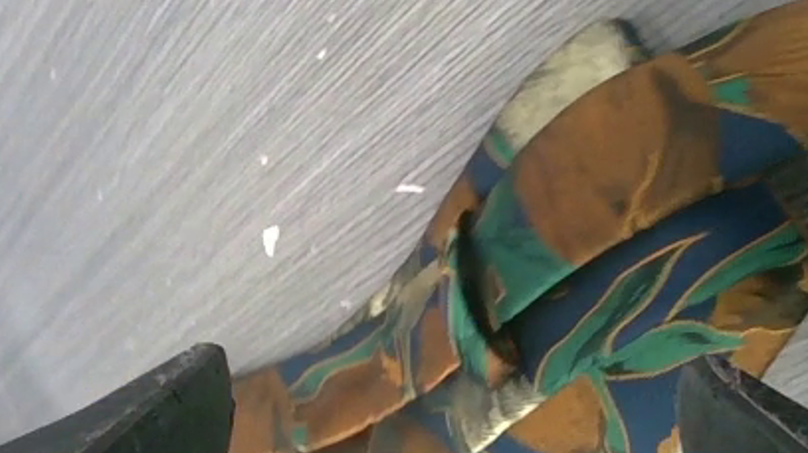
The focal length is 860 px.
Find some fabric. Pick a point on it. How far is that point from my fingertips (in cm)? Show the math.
Where the fingertips would meet: at (453, 376), depth ≈ 14.9 cm
Fabric: at (612, 260), depth ≈ 18.0 cm
Ahead = object depth - fingertip depth = 18.0 - 14.9 = 3.1 cm
Right of the fingertips ≈ 3.3 cm
Down from the fingertips ≈ -2.0 cm
Total distance = √(ahead² + right² + down²) = √(3.1² + 3.3² + (-2.0)²) = 4.9 cm
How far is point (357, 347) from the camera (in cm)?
26.8
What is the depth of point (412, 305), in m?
0.240
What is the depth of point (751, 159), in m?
0.163
